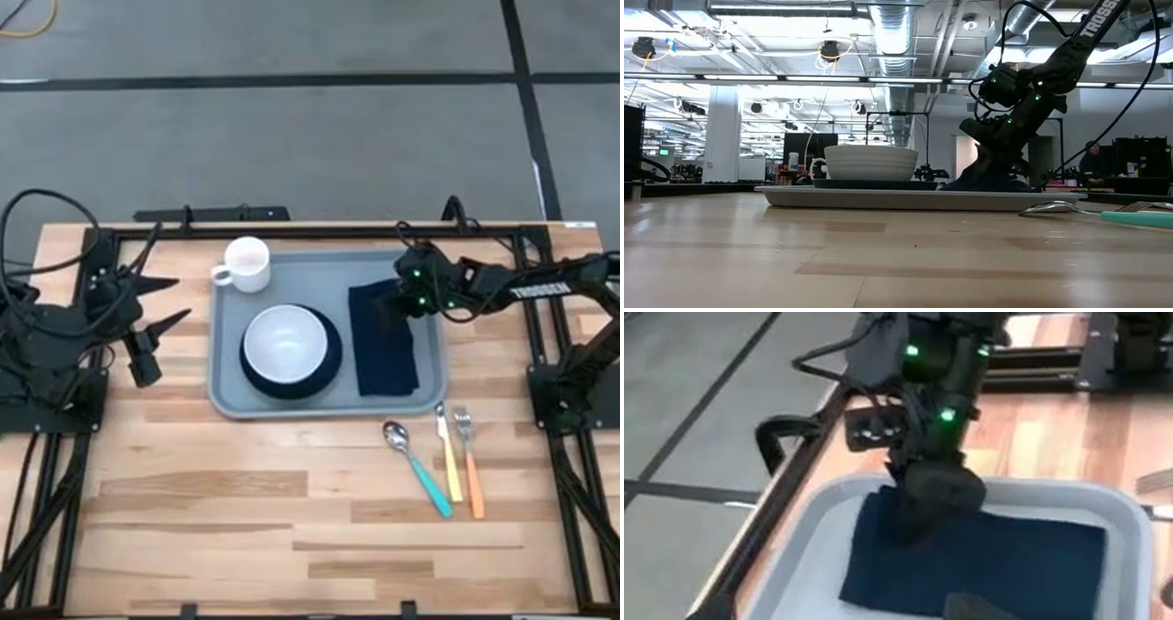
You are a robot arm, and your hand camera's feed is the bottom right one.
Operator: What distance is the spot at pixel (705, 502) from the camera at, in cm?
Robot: 219 centimeters
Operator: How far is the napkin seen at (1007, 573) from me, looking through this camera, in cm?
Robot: 58 centimeters
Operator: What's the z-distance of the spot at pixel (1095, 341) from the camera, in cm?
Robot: 80 centimeters
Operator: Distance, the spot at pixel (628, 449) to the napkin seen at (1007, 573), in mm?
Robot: 2478 millimeters
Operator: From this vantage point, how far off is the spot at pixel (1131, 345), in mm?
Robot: 721 millimeters
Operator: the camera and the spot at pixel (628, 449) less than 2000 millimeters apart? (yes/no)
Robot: No
